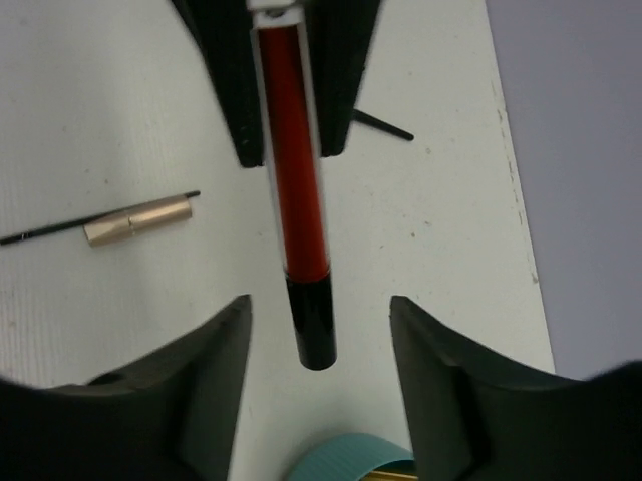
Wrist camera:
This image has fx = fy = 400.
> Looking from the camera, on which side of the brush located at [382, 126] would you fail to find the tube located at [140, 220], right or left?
Right.
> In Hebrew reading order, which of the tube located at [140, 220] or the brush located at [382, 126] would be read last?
The tube.
